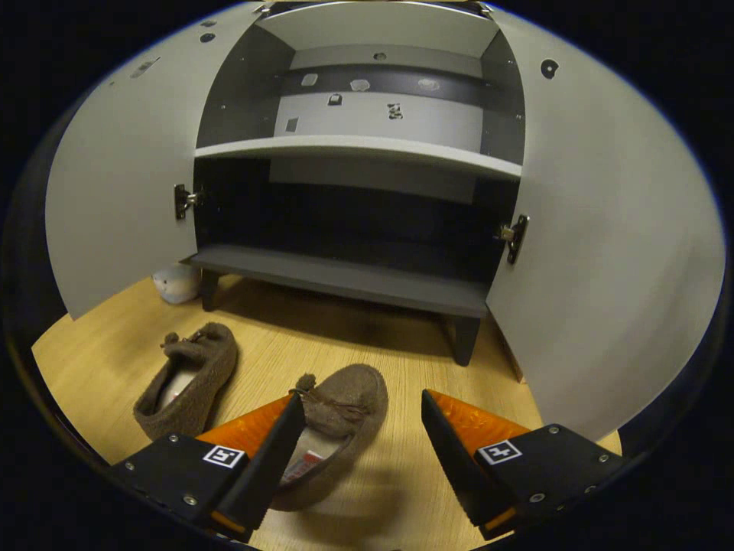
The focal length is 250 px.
greater camera distance (the point at (440, 412), the point at (274, 448)) ... The point at (440, 412)
farther from camera (the point at (417, 380) vs the point at (264, 242)) ... The point at (264, 242)
sensor-to-point at (524, 216) distance ... 22cm
